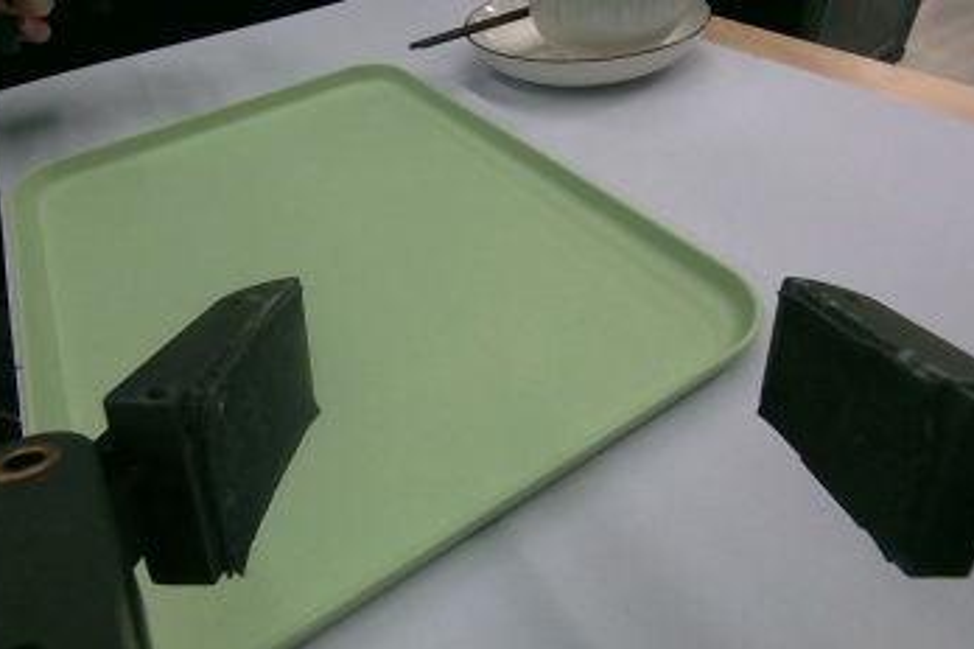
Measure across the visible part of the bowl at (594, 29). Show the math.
Actual size ≈ 9.2 cm
Opposite edges: (538, 27), (673, 27)
Size in the image = 673 - 538 = 135 px
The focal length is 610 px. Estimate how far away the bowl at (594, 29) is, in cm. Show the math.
Distance = focal length * actual size / size in the image = 610 * 9.2 / 135 = 41.6 cm
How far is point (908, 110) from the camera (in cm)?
36.8
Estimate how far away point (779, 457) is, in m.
0.204
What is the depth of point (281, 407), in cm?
9.3
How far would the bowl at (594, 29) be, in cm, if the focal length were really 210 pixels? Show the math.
Distance = focal length * actual size / size in the image = 210 * 9.2 / 135 = 14.3 cm
